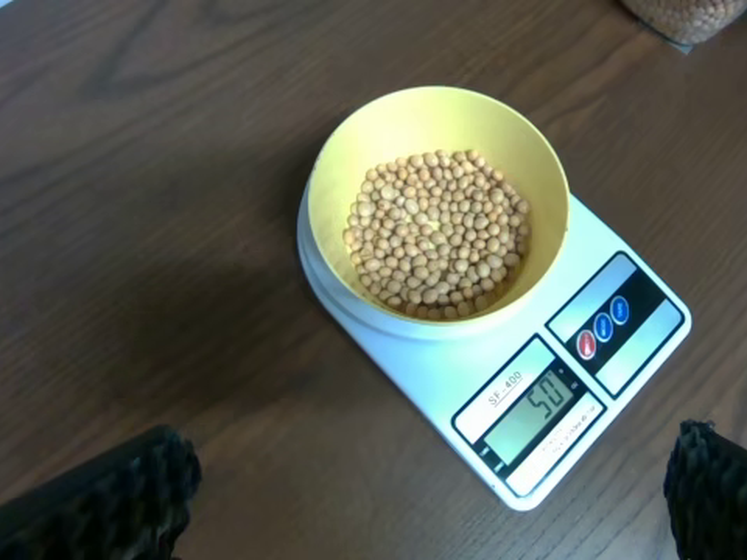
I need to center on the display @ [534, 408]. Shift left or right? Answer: right
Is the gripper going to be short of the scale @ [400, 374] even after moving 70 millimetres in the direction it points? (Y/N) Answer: Y
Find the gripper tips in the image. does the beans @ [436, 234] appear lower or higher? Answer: higher
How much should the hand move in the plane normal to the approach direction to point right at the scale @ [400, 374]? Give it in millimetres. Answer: left 19 millimetres, then down 89 millimetres
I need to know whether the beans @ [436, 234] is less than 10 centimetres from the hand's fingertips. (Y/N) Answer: N
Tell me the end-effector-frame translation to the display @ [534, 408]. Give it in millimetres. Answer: right 52 millimetres, then down 106 millimetres, then forward 141 millimetres
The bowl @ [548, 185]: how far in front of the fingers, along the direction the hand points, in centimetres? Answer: 17.7 centimetres
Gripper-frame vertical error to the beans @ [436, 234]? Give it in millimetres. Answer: down 24 millimetres
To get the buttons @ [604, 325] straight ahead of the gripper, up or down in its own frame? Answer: down
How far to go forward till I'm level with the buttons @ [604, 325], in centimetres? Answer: 17.6 centimetres
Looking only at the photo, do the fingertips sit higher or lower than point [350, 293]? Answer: lower
